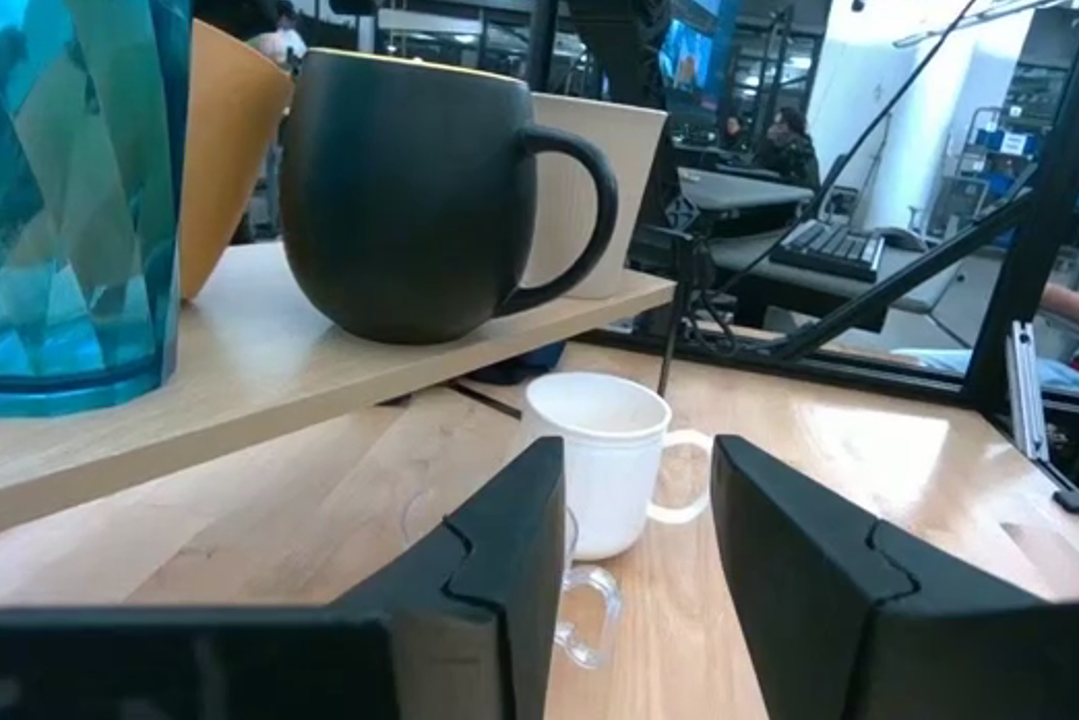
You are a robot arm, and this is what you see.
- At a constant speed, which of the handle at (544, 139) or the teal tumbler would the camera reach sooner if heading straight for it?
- the teal tumbler
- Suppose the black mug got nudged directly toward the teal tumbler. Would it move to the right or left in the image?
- left
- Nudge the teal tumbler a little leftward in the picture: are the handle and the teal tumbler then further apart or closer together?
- further apart
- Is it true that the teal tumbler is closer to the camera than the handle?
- yes
